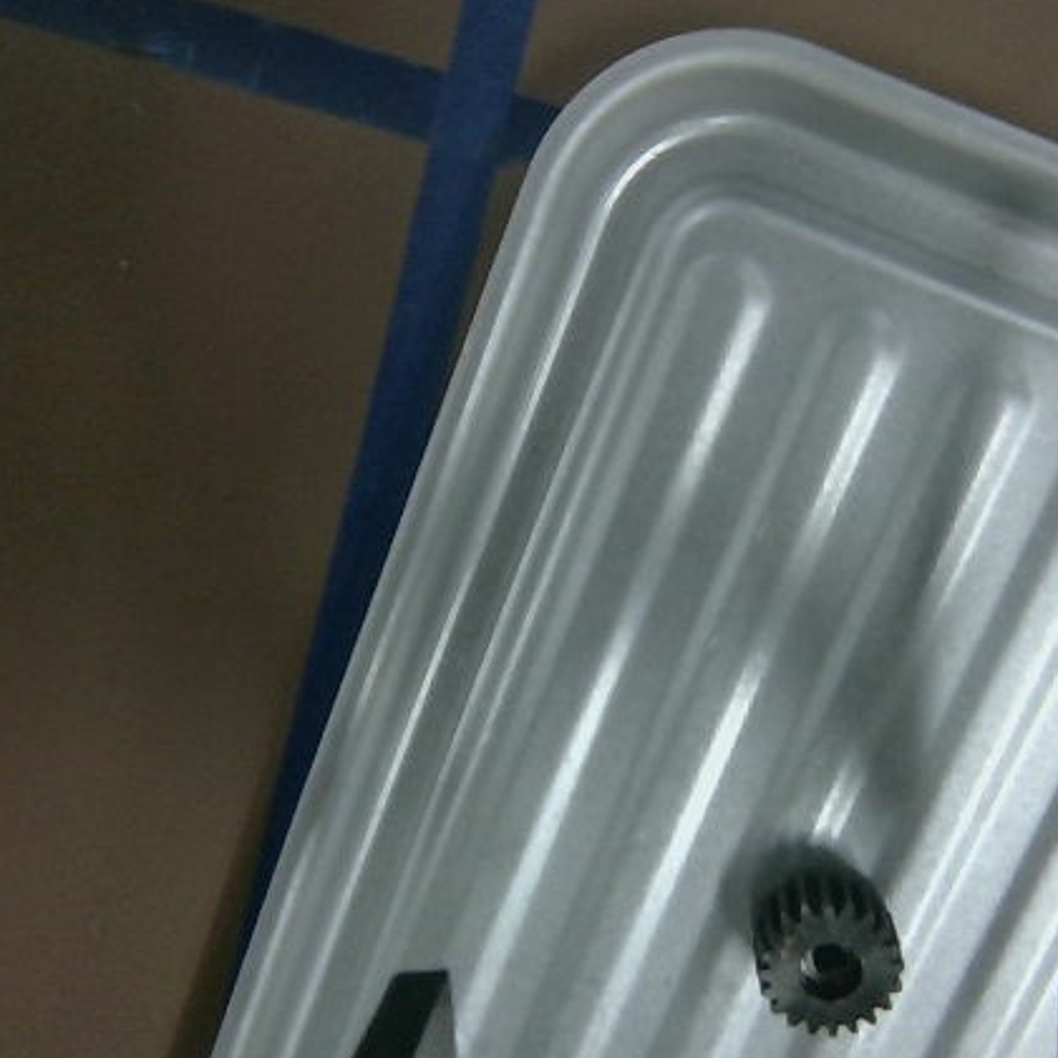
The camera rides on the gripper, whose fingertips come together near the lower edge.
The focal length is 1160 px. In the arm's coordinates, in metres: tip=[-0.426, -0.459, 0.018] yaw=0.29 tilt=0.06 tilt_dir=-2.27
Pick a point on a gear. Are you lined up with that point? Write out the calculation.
Gear: at (830, 966)
Spot straight below the gripper: (752, 987)
Error right in the picture ≈ 0.012 m
Error up in the picture ≈ 0.002 m
Picture right, in the arm's axes = (cos(yaw), sin(yaw)) = (cos(0.29), sin(0.29)) = (0.958, 0.286)
Picture up, in the arm's axes = (-sin(yaw), cos(yaw)) = (-0.286, 0.958)
Move = error right × picture right + error up × picture up = 0.012 × (0.958, 0.286) + 0.002 × (-0.286, 0.958) = (0.011, 0.005) m
Target = tip + move = (-0.426, -0.459) + (0.011, 0.005) = (-0.415, -0.454) m
Distance to move = √(0.011² + 0.005²) = 0.012 m
Lined up (within 0.02 m)? 0.012 < 0.02, so yes
